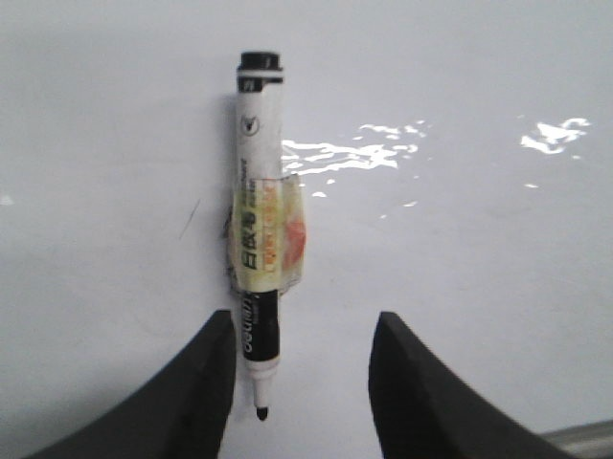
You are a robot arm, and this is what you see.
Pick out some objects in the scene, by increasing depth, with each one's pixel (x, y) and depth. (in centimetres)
white marker pen: [258, 220]; 16.0 cm
small plastic packet: [266, 232]; 16.2 cm

